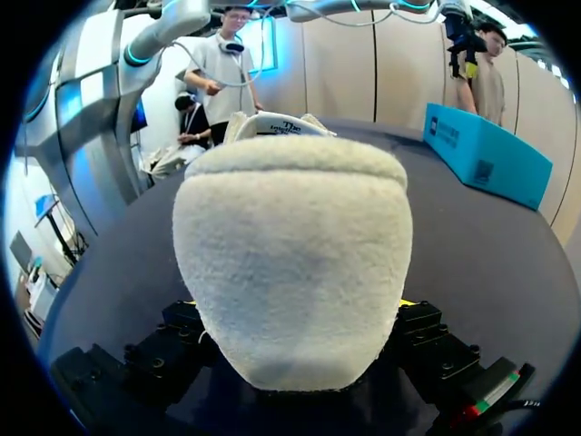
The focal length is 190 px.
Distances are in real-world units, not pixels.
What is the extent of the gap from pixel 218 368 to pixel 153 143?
2681mm

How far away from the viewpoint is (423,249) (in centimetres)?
16.2

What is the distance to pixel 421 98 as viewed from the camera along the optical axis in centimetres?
113.7

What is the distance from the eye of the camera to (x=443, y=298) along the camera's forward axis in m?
0.118

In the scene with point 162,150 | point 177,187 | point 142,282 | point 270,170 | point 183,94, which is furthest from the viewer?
point 162,150

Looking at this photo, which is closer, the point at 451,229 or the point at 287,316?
the point at 287,316

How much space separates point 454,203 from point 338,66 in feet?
5.558

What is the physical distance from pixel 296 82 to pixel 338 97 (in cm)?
49.9

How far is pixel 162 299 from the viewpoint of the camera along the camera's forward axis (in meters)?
0.128

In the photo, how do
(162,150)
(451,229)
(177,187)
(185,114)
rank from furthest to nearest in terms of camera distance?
(162,150), (185,114), (177,187), (451,229)

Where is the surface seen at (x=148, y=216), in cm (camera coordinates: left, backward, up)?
(25.1, -23.6, 1.1)

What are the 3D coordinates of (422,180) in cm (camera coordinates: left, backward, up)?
(-20.5, -27.7, 7.4)

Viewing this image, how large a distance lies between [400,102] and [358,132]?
45.24 inches

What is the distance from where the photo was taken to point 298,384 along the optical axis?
0.053m

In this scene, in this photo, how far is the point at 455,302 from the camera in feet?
0.369

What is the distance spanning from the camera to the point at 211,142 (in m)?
1.748

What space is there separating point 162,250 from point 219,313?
187mm

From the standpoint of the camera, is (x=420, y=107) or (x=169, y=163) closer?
(x=420, y=107)

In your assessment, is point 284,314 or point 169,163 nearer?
point 284,314

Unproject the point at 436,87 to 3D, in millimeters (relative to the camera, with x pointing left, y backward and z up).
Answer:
(-1166, -1041, 1190)

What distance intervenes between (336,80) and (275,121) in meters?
1.752

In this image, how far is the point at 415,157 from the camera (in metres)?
0.370

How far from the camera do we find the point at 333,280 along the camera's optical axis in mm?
46
